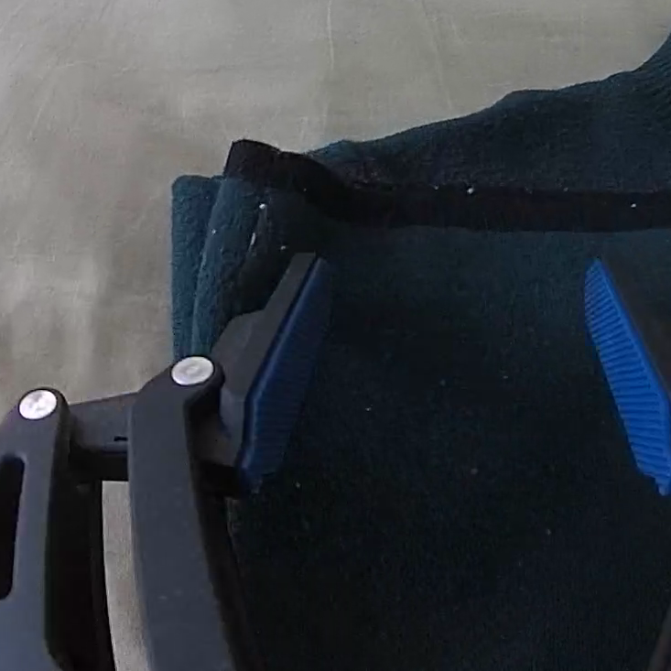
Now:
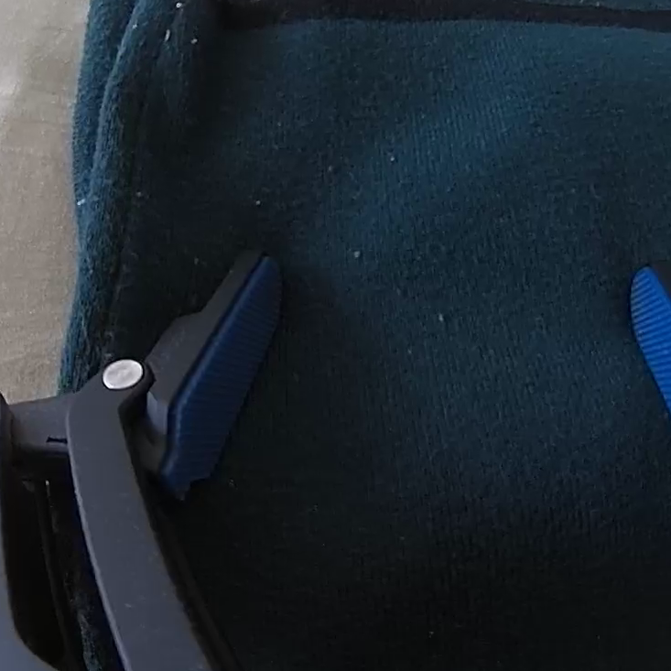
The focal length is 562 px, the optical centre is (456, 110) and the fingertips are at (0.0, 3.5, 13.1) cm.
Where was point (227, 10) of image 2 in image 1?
[320, 200]
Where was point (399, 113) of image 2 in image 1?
[508, 325]
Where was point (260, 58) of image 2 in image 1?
[364, 261]
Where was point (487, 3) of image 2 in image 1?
[583, 201]
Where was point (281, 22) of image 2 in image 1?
[385, 225]
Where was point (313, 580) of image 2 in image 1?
out of view
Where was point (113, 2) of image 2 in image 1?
[194, 196]
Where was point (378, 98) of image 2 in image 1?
[486, 309]
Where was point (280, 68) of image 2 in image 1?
[387, 274]
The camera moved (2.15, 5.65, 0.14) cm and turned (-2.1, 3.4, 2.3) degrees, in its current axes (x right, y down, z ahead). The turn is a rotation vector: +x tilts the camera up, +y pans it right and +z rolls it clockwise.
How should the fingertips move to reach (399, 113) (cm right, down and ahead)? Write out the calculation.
Match in image 1: (508, 325)
Lens distortion: too large to triangulate
Depth ~ 13.8 cm
Right of the camera = (x - centre x) * depth / focal length = (399 - 456) * 13.8 / 562 = -1.4 cm
Down from the camera = (y - centre y) * depth / focal length = (113 - 110) * 13.8 / 562 = 0.1 cm
From the fingertips = (right, down, depth) - fingertips = (-1.4, 0.1, 13.8) - (0.0, 3.5, 13.1) = (-1.4, -3.4, 0.7) cm
If I closed now, would that point be between the fingertips? no
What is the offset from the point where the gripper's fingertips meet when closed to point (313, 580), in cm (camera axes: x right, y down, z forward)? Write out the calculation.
Match in image 1: out of view, so can't triangulate
Depth ~ 7.3 cm
Right of the camera ~ -2.6 cm
Down from the camera ~ 8.6 cm
From the fingertips = (right, down, depth) - fingertips = (-2.6, 8.6, 7.3) - (0.0, 3.5, 13.1) = (-2.6, 5.1, -5.8) cm
If I closed now, would that point be between the fingertips? no
